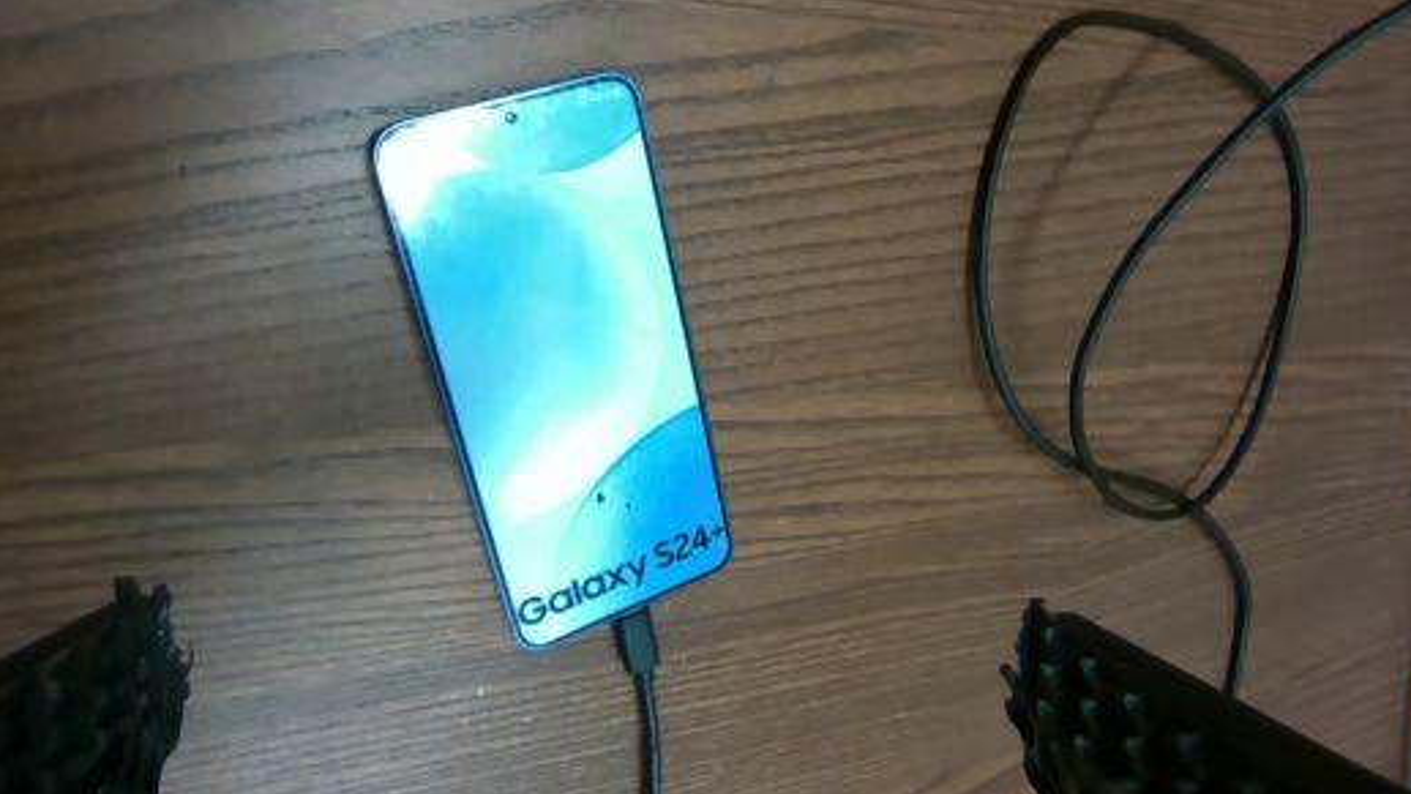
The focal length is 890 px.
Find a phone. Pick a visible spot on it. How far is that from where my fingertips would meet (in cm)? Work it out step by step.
Where the fingertips would meet: pixel (596, 648), depth ~ 9.5 cm
Phone: pixel (514, 173), depth ~ 23.7 cm
Forward = object depth - fingertip depth = 23.7 - 9.5 = 14.2 cm
Right of the fingertips ~ -2.3 cm
Down from the fingertips ~ -7.7 cm
Straight-line distance = sqrt(forward**2 + right**2 + down**2) = sqrt(14.2**2 + (-2.3)**2 + (-7.7)**2) = 16.3 cm
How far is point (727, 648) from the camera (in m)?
0.303
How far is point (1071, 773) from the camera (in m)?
0.087
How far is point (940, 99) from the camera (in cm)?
29.8
